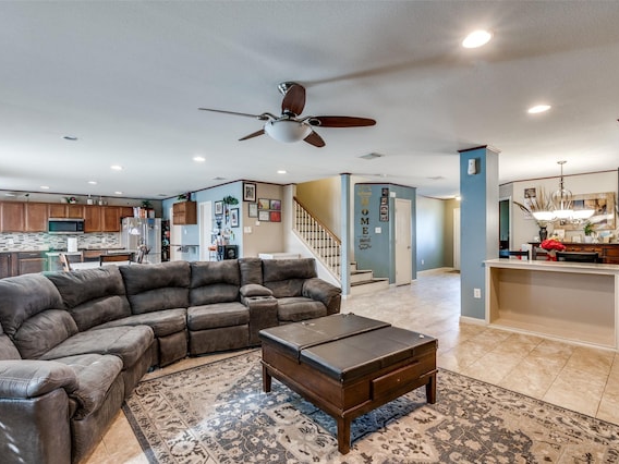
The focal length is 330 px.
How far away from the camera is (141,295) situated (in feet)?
11.3

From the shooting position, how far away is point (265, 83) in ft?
7.89

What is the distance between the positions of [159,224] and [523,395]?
31.8 ft

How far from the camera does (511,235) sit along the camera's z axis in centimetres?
749

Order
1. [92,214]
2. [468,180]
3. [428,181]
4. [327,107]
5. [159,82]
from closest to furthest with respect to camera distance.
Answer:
[159,82] → [327,107] → [468,180] → [428,181] → [92,214]

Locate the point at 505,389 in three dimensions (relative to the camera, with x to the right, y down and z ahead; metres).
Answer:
(1.54, 1.24, 2.61)

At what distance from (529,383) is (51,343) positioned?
3737 millimetres

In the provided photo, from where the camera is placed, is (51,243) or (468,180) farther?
(51,243)

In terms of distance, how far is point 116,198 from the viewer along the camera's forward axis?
383 inches

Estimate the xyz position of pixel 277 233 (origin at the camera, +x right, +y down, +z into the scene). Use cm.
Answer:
(-75, 4, 750)

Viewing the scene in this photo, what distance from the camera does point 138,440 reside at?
1.95 metres

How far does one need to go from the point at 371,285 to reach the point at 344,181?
2.30 m

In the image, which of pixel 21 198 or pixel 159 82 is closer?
pixel 159 82

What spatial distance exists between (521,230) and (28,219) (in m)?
11.7

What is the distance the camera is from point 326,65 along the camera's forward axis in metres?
2.17

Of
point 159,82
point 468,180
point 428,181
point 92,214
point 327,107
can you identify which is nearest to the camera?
point 159,82

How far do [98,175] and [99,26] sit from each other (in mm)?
5276

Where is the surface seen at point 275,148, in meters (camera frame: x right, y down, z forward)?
(-0.47, -1.12, 4.34)

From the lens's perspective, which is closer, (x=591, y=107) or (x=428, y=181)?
(x=591, y=107)

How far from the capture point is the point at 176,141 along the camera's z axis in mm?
3927

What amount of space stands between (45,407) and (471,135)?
4367 mm

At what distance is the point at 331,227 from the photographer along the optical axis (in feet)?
27.1

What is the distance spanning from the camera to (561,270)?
12.6ft
